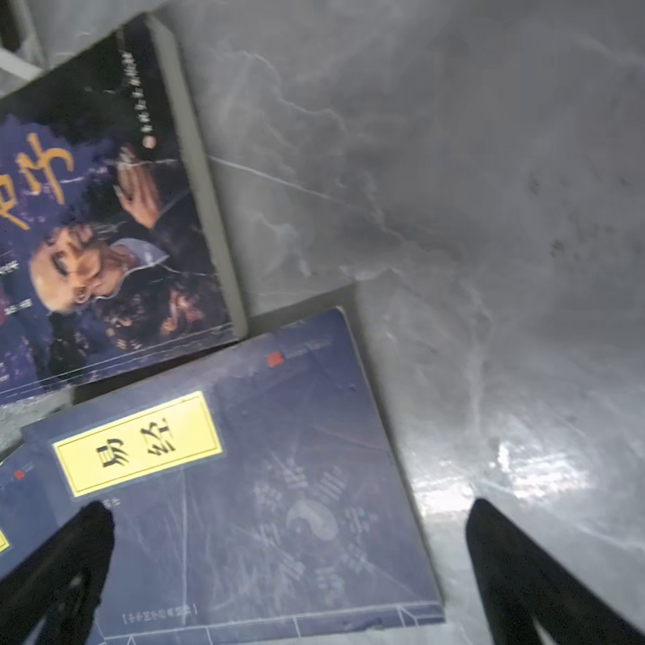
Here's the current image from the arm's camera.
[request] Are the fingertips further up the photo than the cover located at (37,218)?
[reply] No
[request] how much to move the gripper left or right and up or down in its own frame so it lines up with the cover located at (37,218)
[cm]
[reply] Left by 13.3 cm, up by 4.1 cm
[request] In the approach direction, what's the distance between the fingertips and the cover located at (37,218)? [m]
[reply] 0.139 m
